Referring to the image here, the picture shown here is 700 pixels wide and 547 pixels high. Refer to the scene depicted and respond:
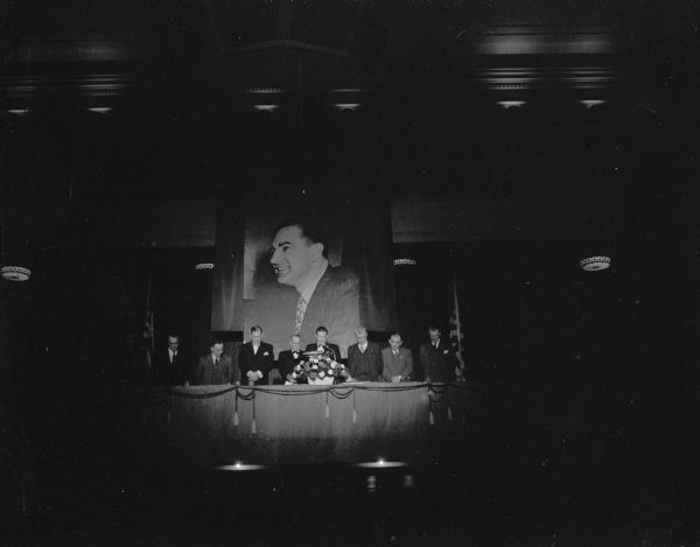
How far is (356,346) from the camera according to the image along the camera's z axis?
871 centimetres

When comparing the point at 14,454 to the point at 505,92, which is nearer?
the point at 14,454

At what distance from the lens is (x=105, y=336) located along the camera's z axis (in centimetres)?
1152

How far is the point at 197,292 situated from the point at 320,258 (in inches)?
145

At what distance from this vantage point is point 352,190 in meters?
9.91

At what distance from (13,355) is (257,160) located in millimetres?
4404

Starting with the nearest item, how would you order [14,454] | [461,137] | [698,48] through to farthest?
[14,454]
[698,48]
[461,137]

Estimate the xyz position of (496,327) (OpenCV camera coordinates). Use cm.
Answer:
(269, 99, 1173)

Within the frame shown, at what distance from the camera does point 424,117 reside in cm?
938

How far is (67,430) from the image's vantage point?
6605 millimetres

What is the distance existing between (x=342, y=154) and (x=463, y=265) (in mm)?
3290

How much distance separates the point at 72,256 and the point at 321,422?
562 centimetres

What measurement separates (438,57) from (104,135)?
196 inches

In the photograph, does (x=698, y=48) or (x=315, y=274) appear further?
(x=315, y=274)

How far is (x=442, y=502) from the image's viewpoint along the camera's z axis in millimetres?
6684

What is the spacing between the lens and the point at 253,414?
22.4ft

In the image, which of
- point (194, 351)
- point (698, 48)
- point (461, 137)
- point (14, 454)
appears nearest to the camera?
point (14, 454)

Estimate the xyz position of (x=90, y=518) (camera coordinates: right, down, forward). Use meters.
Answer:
(-2.56, 2.42, 6.29)

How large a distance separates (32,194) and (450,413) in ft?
22.6

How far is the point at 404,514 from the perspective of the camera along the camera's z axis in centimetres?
656

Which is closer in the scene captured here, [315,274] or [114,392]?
[114,392]

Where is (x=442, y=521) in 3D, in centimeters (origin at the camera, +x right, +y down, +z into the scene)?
(94, 252, 647)

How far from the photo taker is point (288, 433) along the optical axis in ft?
22.2
